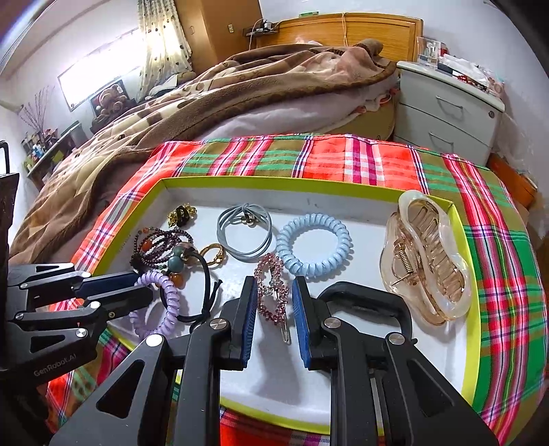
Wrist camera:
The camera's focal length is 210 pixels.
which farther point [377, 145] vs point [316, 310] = Point [377, 145].
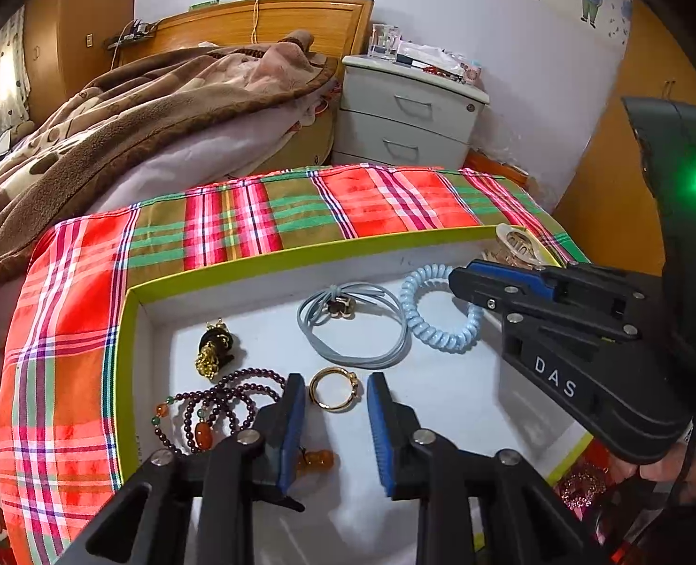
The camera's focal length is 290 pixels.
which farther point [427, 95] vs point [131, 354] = Point [427, 95].
